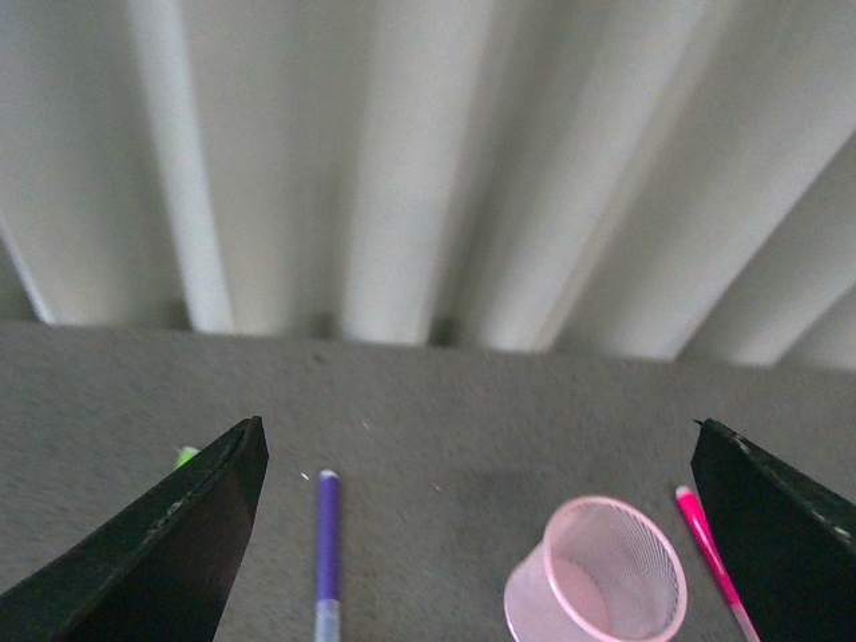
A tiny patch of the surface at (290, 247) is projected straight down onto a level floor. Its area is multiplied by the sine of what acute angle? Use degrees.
2
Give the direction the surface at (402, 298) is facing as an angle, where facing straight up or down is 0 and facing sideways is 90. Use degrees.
85
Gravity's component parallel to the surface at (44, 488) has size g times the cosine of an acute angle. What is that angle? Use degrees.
90
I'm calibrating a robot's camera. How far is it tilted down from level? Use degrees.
45
